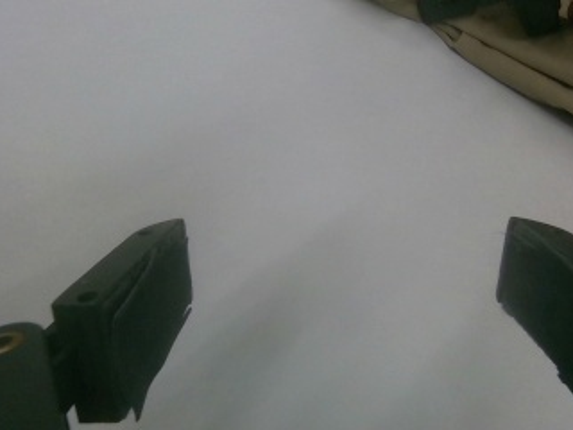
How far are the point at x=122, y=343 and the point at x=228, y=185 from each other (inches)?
4.6

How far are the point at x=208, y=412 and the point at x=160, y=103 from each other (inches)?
5.8

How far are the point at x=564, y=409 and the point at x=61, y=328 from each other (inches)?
6.9

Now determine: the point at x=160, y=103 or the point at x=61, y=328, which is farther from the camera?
point at x=160, y=103

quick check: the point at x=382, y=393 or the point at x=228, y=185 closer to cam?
point at x=382, y=393

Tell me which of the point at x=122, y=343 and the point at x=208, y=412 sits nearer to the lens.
point at x=122, y=343

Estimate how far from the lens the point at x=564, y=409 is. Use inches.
5.7

